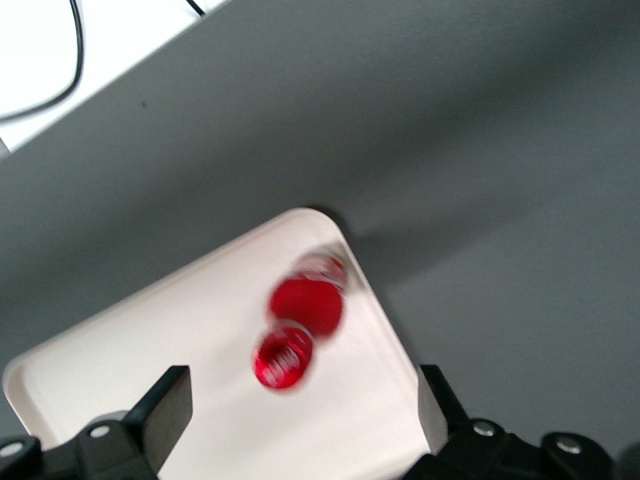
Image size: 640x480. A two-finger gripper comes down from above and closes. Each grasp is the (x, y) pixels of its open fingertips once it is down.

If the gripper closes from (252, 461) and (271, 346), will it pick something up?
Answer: No

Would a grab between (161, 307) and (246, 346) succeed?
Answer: No

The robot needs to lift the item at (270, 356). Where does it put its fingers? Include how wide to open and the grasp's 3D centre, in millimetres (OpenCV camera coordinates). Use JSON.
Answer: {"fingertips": [[245, 324], [334, 359]], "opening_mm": 51, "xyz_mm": [-18, 54, 204]}

